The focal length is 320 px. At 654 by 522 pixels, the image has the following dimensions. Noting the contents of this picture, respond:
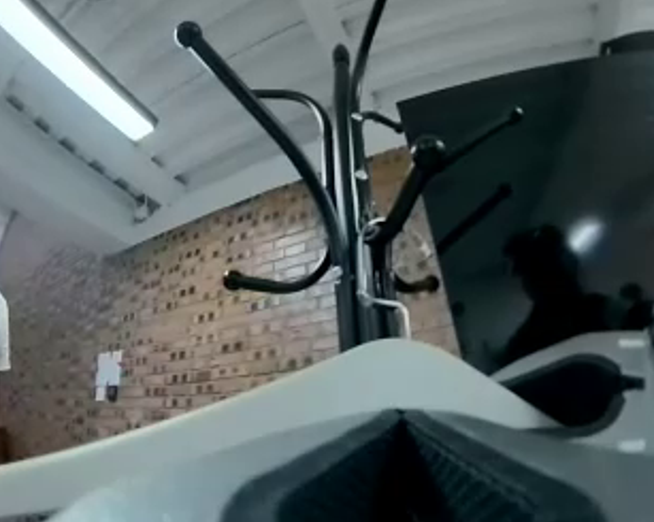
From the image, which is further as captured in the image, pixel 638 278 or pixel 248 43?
pixel 248 43

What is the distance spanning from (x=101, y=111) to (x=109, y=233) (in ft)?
3.52

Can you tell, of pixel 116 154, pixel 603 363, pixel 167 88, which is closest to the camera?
pixel 603 363

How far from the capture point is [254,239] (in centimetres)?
155.5

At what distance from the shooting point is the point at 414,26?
49.56 inches

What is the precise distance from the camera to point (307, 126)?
1.77 m

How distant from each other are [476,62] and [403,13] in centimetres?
47.6

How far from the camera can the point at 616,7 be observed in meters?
0.87

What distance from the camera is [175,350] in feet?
4.88

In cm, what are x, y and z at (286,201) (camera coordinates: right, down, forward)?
(-20.2, -29.2, 157.7)

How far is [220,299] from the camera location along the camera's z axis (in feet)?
4.89

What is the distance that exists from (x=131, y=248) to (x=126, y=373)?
33.50 inches

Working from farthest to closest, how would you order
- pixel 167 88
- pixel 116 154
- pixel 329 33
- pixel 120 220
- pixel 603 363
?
pixel 120 220 > pixel 116 154 > pixel 167 88 > pixel 329 33 > pixel 603 363

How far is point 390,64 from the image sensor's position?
1447mm

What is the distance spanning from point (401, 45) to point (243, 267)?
4.280 feet

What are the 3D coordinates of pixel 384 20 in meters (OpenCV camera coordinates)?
(0.227, -1.105, 1.246)

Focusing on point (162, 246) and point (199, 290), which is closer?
point (199, 290)

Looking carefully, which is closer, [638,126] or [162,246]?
[638,126]

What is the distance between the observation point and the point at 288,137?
25.4 centimetres

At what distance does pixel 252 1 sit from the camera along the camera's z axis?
3.901 feet

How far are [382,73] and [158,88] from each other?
1.19m

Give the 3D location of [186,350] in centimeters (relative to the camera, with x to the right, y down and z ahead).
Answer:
(-66.2, 41.4, 145.7)

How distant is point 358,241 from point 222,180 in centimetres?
184.4
